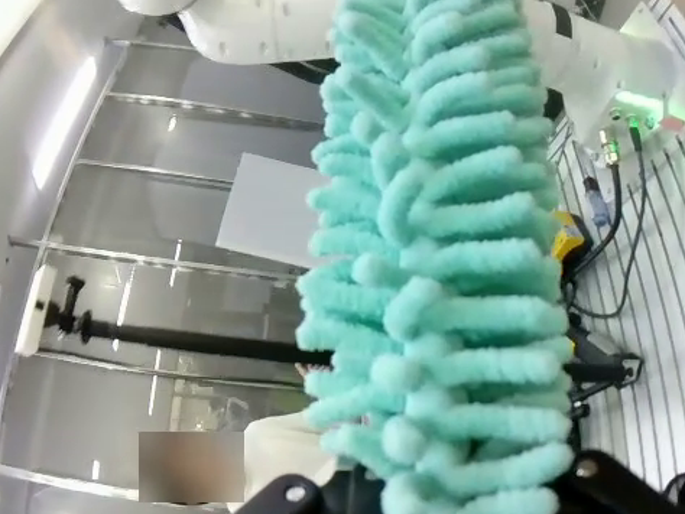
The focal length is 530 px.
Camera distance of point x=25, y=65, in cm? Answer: 223.2 centimetres
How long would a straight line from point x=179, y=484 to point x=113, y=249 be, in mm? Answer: 1959 millimetres
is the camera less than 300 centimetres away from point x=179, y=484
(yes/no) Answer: yes
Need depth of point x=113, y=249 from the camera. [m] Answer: 2.840 metres
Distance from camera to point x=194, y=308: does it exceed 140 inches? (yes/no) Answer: no
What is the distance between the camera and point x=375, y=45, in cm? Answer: 12.1 centimetres
